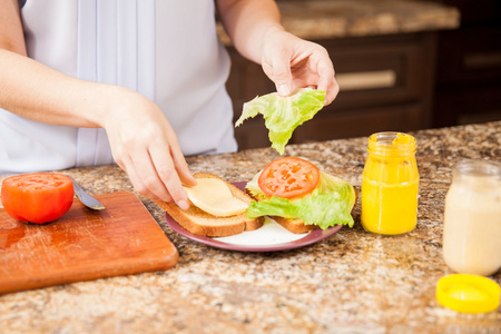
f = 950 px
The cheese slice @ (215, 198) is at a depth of 113.6 centimeters.
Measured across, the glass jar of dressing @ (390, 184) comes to 6.4 centimeters.
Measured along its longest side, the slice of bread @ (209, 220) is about 12.4 centimeters.
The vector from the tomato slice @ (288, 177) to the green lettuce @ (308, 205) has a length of 6.3 centimeters.
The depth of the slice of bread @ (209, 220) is 108.7 centimeters.
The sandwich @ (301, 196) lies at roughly 110.1 centimeters from the camera.
